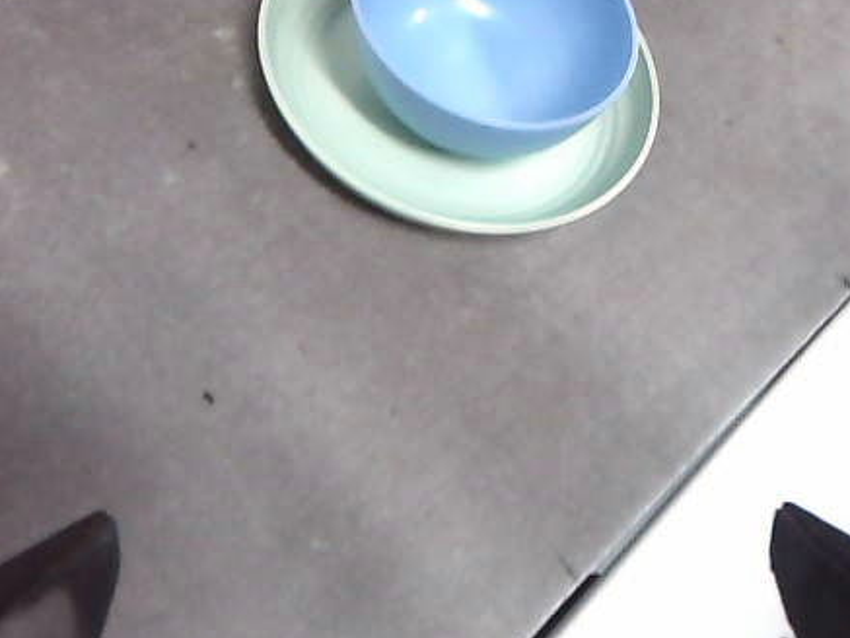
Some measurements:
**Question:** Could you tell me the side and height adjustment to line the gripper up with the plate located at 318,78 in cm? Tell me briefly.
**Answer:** Adjust 6.4 cm left and 3.1 cm up.

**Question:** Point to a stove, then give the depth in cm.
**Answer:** I can't see the stove here.

